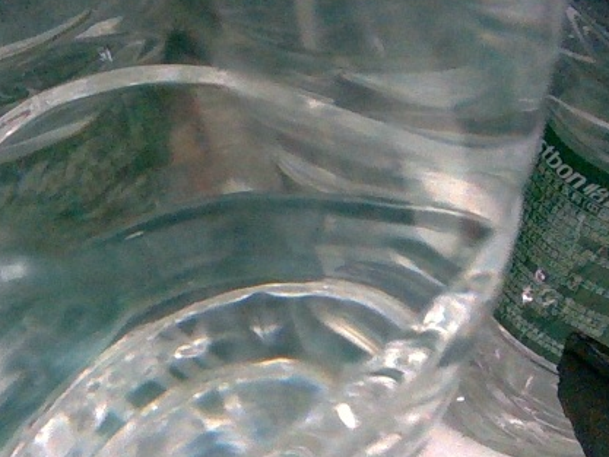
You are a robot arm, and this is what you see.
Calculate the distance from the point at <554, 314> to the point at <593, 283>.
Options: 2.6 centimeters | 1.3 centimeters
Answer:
1.3 centimeters
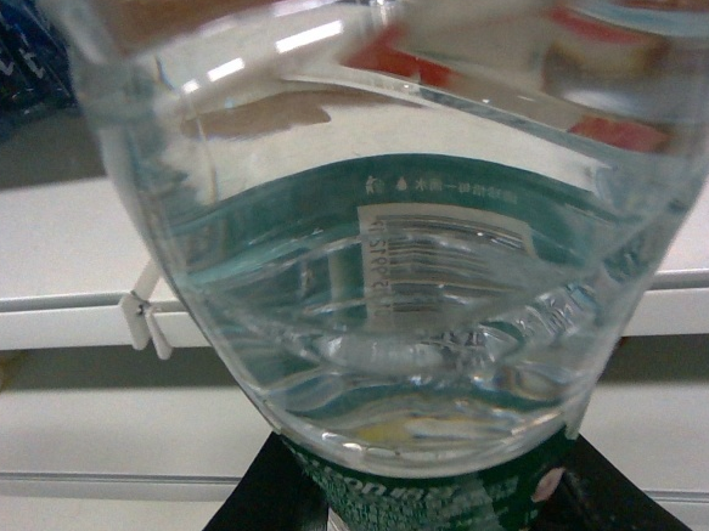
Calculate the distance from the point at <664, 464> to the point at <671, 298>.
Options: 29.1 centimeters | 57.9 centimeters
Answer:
29.1 centimeters
